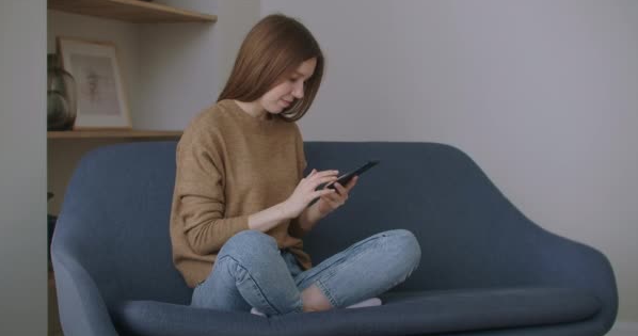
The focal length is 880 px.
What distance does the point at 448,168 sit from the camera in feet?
9.01

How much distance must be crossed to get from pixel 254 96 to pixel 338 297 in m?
0.54

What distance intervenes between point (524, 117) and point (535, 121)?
0.04 meters

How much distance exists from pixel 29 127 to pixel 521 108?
1837 mm

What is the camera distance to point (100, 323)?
1.71m

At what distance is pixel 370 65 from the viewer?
359cm

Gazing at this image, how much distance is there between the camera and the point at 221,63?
3374 millimetres

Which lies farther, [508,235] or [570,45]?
[570,45]

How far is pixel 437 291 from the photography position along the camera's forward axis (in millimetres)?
2374

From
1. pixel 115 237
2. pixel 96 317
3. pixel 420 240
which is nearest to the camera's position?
pixel 96 317

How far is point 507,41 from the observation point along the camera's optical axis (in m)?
3.37

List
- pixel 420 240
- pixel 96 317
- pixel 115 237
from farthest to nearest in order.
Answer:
pixel 420 240
pixel 115 237
pixel 96 317

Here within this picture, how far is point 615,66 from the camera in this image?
325 cm

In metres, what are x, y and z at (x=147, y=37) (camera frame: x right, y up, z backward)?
(-0.67, 0.51, -3.46)

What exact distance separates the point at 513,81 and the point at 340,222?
3.81ft

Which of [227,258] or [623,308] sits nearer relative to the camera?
[227,258]

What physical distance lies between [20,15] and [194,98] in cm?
106

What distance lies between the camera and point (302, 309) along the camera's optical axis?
1969 millimetres

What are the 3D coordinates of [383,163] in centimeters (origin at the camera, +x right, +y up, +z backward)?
(20, 1, -269)

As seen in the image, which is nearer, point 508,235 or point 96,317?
point 96,317

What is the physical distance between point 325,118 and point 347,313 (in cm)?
190

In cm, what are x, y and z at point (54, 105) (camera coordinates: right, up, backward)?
(-84, 20, -280)

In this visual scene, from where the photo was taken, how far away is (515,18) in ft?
11.0
